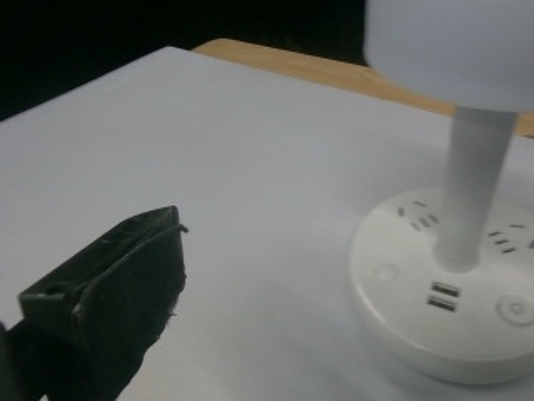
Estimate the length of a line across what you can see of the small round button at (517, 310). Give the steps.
Actual size ≈ 1.4 cm
Endpoints: (517, 296), (517, 324)
Size in the image = 324 − 296 = 28 px
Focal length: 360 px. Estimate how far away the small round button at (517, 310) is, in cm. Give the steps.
Distance = focal length × actual size ÷ size in the image = 360 × 1.4 ÷ 28 = 18.0 cm
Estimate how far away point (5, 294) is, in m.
0.250
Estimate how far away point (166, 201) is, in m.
0.304
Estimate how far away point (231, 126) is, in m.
0.379
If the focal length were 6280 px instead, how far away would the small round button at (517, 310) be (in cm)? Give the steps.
Distance = focal length × actual size ÷ size in the image = 6280 × 1.4 ÷ 28 = 314.0 cm
